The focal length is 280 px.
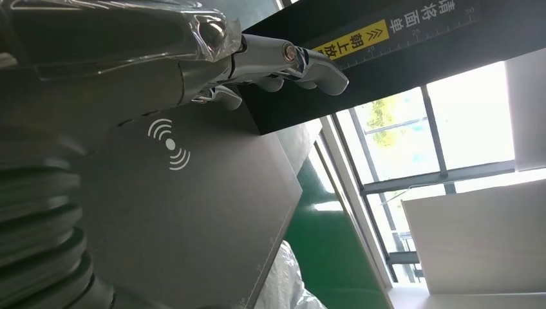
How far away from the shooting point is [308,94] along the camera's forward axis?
0.394 meters
